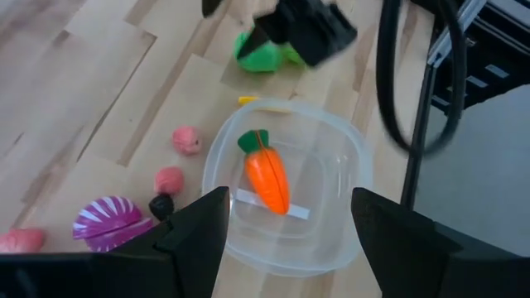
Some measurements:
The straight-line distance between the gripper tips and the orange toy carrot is 6.5 inches.
